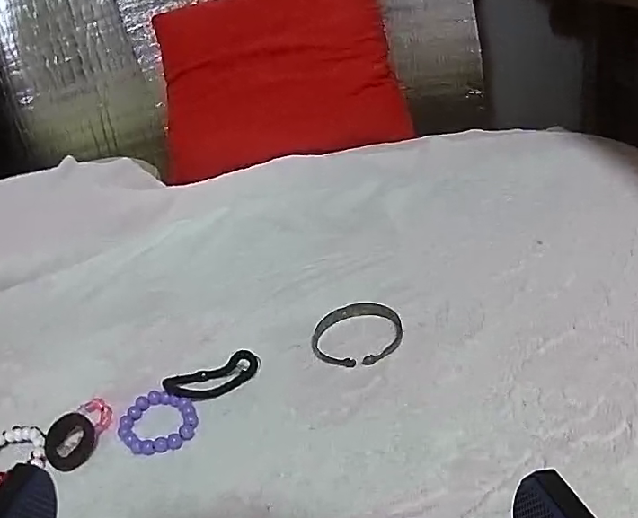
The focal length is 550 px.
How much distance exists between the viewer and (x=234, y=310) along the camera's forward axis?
1.450 feet

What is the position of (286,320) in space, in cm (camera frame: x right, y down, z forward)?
(-2.5, 4.7, 41.6)

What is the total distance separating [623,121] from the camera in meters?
0.973

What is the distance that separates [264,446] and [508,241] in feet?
0.912

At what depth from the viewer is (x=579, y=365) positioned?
12.60 inches

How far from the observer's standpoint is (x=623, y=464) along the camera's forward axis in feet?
0.815

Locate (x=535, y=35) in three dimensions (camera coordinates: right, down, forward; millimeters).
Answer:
(437, -454, 991)

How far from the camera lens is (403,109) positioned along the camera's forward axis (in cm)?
88.1

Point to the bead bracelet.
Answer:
[4, 454]

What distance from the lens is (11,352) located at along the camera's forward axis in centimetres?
45.9

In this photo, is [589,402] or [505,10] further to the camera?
[505,10]

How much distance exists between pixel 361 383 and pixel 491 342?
0.093 meters

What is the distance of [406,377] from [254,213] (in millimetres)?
332

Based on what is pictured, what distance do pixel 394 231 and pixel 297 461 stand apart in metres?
0.271

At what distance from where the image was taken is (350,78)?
0.863 meters

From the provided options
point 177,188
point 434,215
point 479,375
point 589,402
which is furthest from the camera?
point 177,188

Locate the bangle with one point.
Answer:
[355, 336]

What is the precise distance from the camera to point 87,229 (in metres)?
0.657

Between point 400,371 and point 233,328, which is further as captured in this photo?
point 233,328
